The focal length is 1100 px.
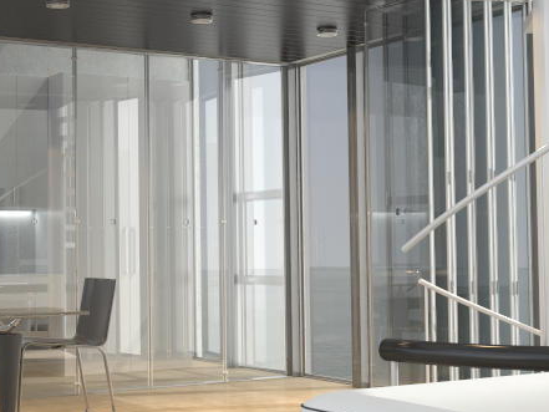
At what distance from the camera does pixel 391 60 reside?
716cm

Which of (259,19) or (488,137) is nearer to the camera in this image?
(488,137)

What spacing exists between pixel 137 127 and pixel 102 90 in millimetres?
424

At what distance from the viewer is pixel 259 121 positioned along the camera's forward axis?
942 cm

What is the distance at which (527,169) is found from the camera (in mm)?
7304

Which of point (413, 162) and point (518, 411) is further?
point (413, 162)

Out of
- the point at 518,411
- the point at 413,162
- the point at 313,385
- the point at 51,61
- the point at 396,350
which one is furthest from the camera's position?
the point at 313,385

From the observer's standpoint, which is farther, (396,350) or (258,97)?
(258,97)

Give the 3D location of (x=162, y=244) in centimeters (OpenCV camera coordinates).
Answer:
(-90, 31, 885)

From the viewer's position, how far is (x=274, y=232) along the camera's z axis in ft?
31.1

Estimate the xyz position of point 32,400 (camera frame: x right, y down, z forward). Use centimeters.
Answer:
(-178, 144, 802)

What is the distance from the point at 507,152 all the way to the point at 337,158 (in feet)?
7.22

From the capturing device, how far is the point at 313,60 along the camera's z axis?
9430mm

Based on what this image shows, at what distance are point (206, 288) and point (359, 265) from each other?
4.14 feet

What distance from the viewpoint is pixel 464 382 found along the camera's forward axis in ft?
10.5

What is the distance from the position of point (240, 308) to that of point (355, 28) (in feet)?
8.40

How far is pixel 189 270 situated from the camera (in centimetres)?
896

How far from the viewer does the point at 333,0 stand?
7193 mm

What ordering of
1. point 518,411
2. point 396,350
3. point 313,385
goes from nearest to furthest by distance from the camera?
1. point 518,411
2. point 396,350
3. point 313,385

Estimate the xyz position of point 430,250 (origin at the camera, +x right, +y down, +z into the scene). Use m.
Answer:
(0.94, 0.27, 6.81)

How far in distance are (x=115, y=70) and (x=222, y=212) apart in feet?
4.84

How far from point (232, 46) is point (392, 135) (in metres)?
2.06

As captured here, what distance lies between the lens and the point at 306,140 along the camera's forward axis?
31.3 feet
